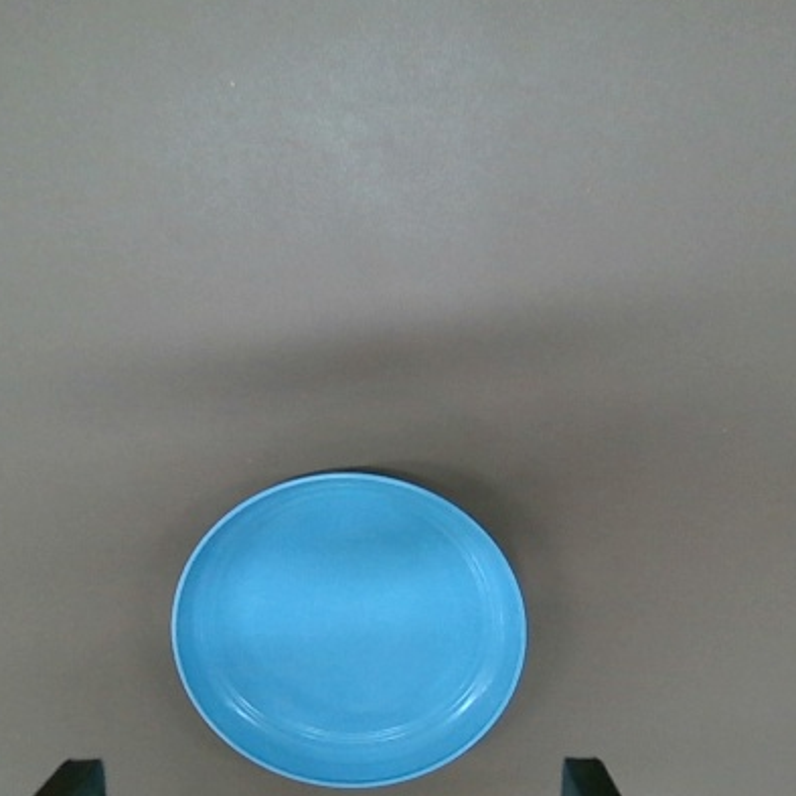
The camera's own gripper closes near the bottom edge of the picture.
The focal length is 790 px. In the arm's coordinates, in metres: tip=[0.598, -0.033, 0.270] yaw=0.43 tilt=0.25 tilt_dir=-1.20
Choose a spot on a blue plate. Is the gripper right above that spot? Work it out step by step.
Blue plate: pixel (349, 626)
Where the gripper would land: (371, 424)
Offset right in the picture ≈ -0.015 m
Offset up in the picture ≈ -0.119 m
Picture right, in the arm's axes = (cos(yaw), sin(yaw)) = (cos(0.43), sin(0.43)) = (0.909, 0.417)
Picture up, in the arm's axes = (-sin(yaw), cos(yaw)) = (-0.417, 0.909)
Move = offset right · picture right + offset up · picture up = -0.015 · (0.909, 0.417) + (-0.119) · (-0.417, 0.909) = (0.036, -0.114) m
Target = tip + move = (0.598, -0.033) + (0.036, -0.114) = (0.634, -0.147) m
Distance to move = √(0.036² + (-0.114)²) = 0.120 m
Lined up (within 0.02 m)? 0.120 ≥ 0.02, so no
